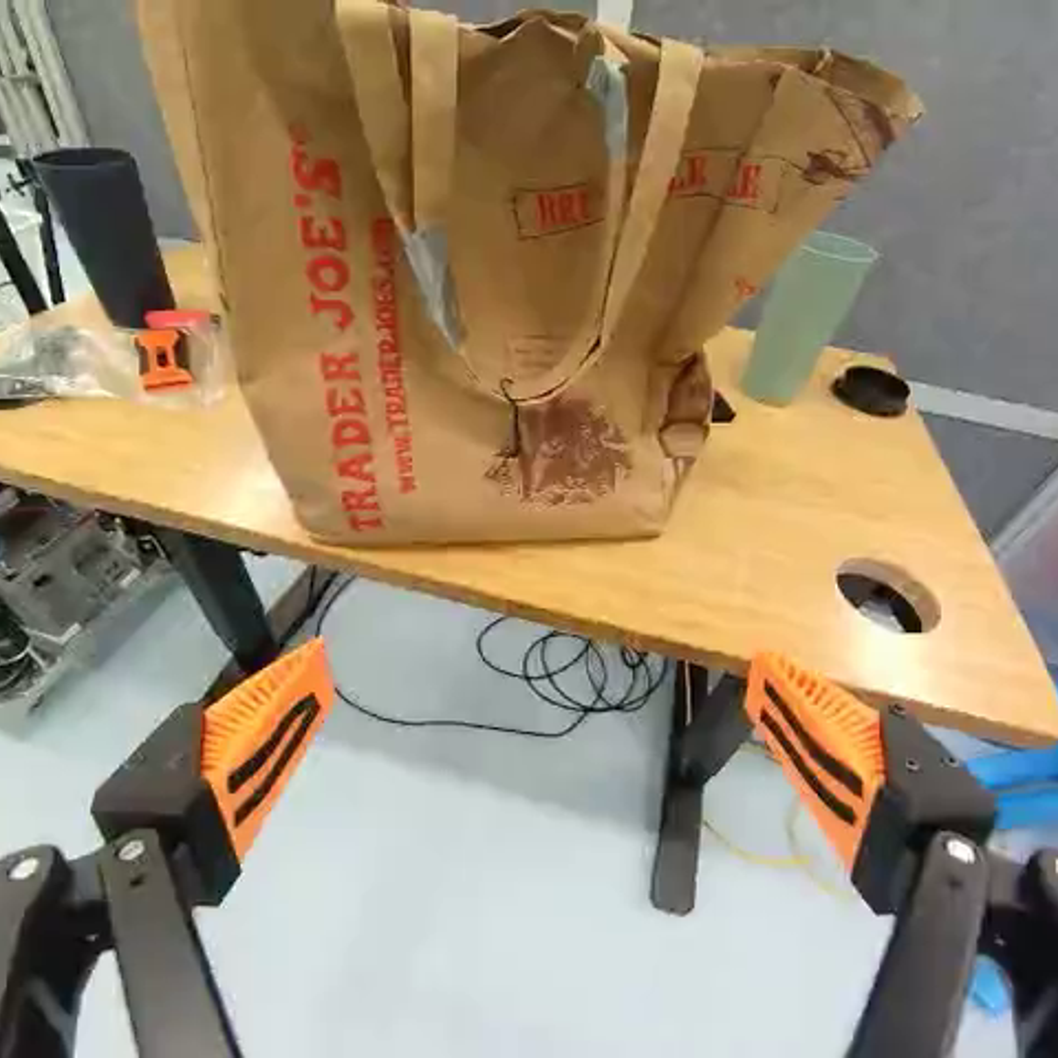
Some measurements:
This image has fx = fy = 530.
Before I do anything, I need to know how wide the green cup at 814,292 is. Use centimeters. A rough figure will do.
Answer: roughly 8 centimeters
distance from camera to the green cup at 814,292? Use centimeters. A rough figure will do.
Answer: roughly 53 centimeters
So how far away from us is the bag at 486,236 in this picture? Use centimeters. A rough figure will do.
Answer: roughly 31 centimeters
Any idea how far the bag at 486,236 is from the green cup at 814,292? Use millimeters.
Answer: roughly 386 millimeters
